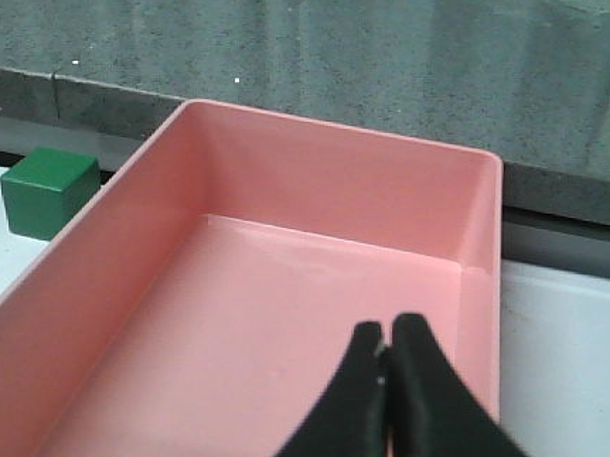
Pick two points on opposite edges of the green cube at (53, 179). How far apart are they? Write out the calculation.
Real span ≈ 7.1 cm
Edge pixels: (9, 224), (79, 154)
Apparent span = √((79 - 9)² + (224 - 154)²) = 99 px
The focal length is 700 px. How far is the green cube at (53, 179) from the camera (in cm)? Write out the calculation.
Distance = focal length × real span / apparent span = 700 × 7.1 / 99 = 50.2 cm
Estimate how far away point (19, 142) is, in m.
0.58
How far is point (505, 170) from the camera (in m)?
0.52
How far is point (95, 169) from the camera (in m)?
0.54
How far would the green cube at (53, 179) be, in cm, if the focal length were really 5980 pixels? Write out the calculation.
Distance = focal length × real span / apparent span = 5980 × 7.1 / 99 = 428.9 cm
